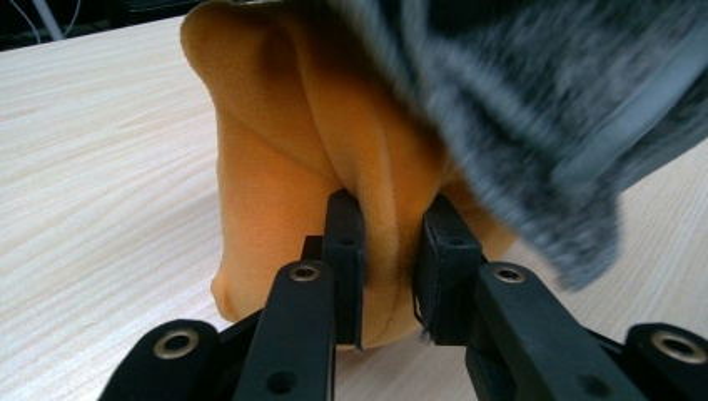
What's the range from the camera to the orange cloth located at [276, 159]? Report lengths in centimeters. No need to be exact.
About 10 cm
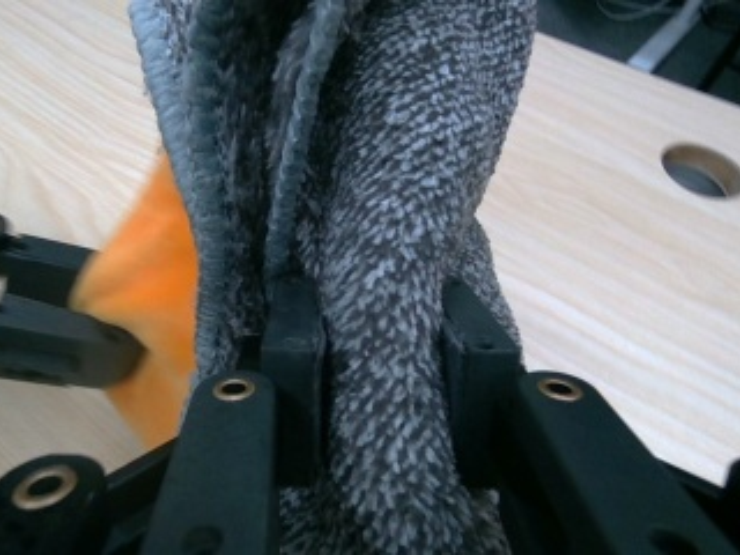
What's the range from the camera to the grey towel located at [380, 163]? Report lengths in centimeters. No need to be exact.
About 8 cm
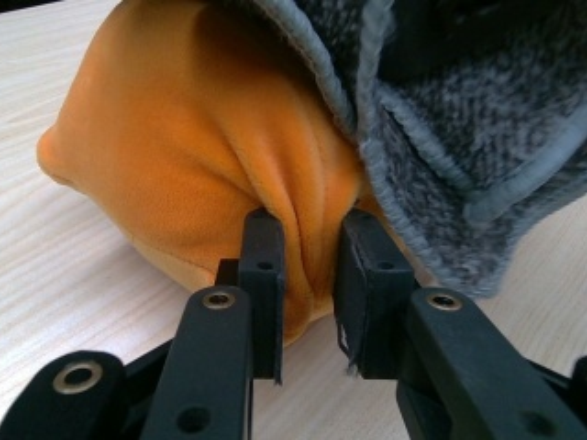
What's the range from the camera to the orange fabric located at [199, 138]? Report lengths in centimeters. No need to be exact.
About 9 cm
